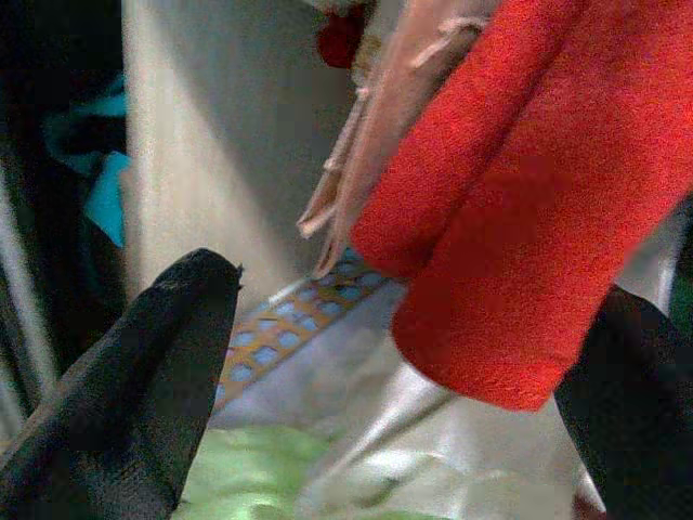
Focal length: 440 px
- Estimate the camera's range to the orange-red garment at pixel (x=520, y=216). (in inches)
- Depth: 2.8 inches.
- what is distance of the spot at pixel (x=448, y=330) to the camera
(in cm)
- I'd say 7.6 centimeters.
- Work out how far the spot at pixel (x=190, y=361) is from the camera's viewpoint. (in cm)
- Estimated at 7.1 centimeters.
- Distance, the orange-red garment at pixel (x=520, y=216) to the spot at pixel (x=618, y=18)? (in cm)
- Best guess: 3.5 centimeters.
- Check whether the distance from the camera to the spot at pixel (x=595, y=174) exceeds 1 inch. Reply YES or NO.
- YES
